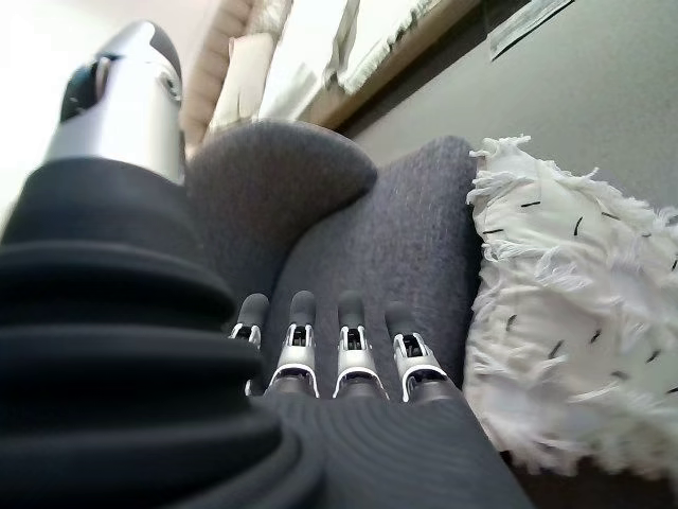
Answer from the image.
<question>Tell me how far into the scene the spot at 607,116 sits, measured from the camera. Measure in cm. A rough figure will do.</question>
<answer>The camera is 74 cm from the spot at 607,116.</answer>
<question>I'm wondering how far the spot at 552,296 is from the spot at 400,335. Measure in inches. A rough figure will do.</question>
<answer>I get 14 in.</answer>
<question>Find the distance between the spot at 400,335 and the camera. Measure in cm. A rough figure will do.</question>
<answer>Looks like 13 cm.</answer>
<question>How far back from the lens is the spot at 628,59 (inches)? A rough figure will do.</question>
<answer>It's roughly 29 in from the lens.</answer>
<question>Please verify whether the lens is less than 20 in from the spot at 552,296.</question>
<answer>Yes.</answer>
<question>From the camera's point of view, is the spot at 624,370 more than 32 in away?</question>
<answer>No.</answer>
